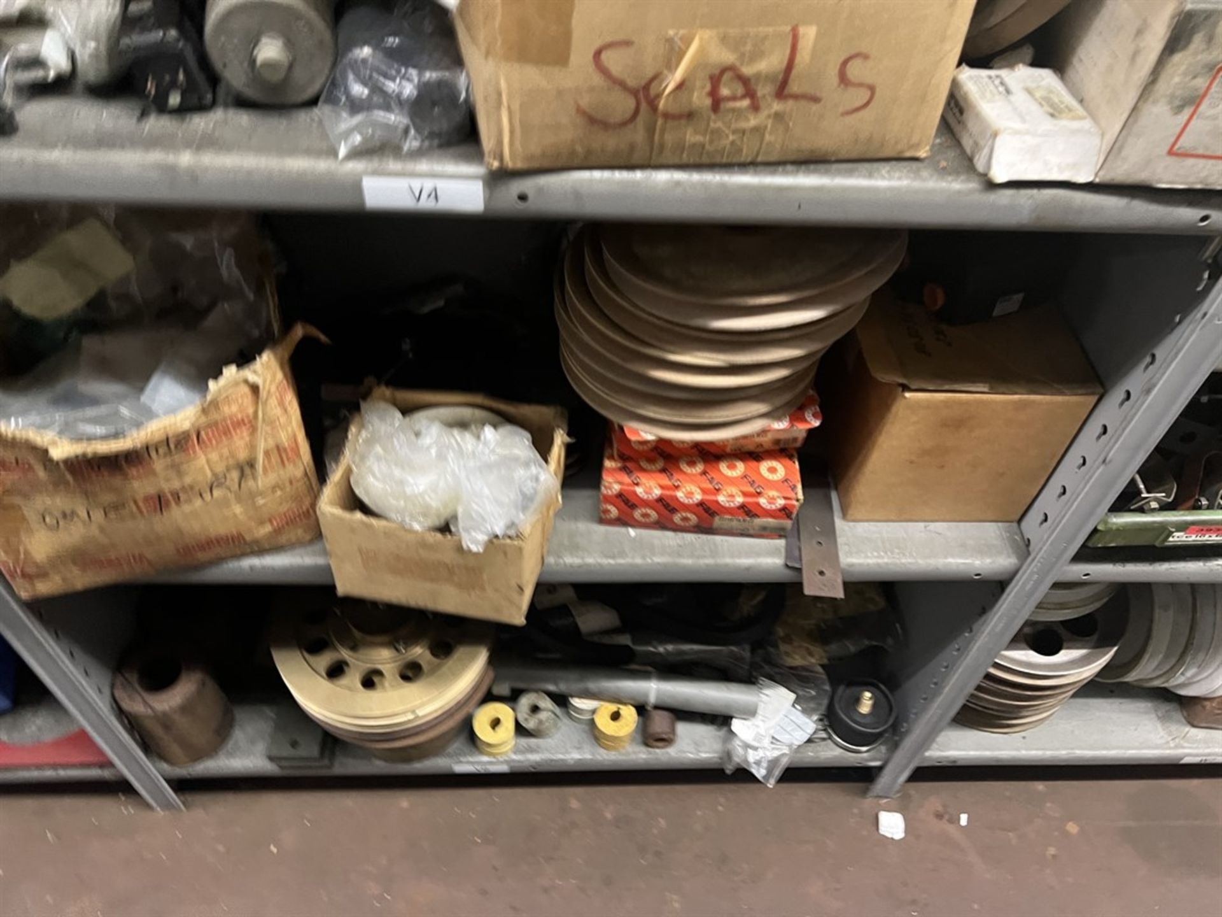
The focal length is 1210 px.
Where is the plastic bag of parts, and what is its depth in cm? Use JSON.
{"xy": [447, 474], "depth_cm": 120.3}
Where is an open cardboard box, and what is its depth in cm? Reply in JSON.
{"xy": [440, 554], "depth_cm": 119.8}
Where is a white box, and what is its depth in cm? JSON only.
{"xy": [1022, 125], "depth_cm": 99.1}
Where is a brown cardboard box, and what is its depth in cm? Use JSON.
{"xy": [951, 412], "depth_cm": 123.6}
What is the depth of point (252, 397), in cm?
113.9
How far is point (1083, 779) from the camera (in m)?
1.790
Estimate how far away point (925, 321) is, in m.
1.315
